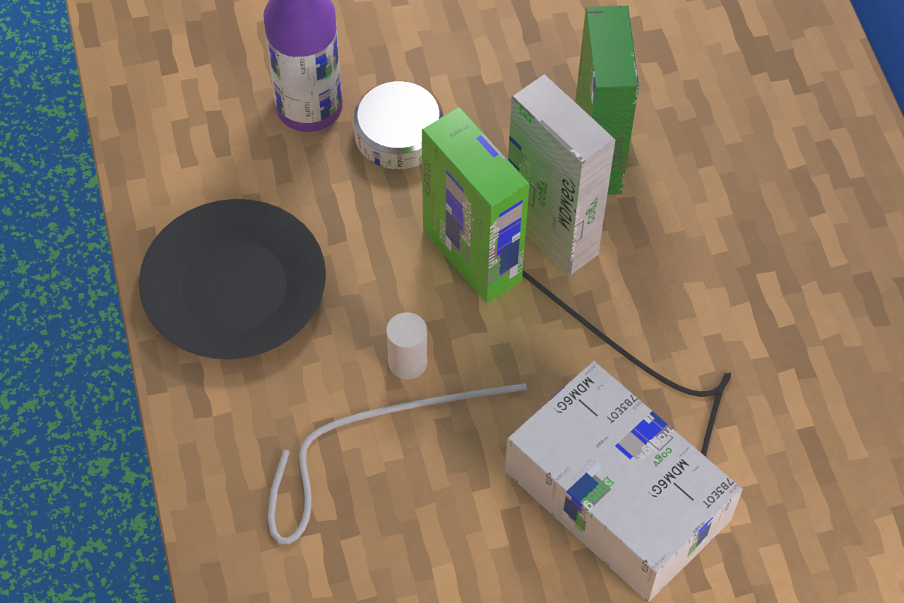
Input: Determine whether the plate at (x=232, y=279) is wider than 0.09 m.
Output: Yes
Input: How much jaw opening does the cylinder at (x=407, y=345) require? Tell me briefly.
Output: That'd be about 0.03 m.
Input: So how far away from us is the box at (x=474, y=204) in this picture? Tell me briefly.
Output: 1.51 m or so.
